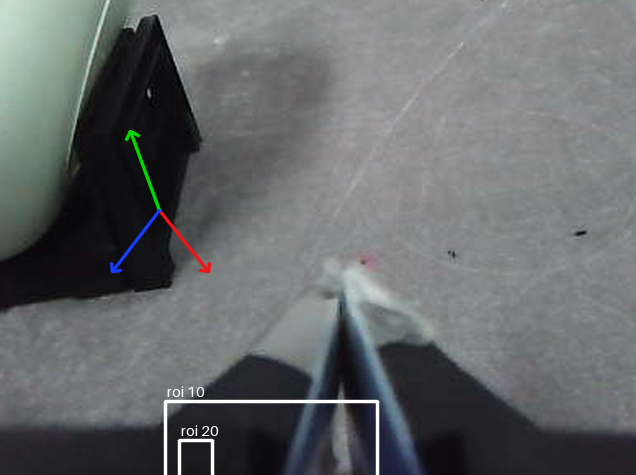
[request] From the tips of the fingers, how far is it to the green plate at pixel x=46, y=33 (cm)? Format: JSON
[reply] {"estimate_cm": 14.9}
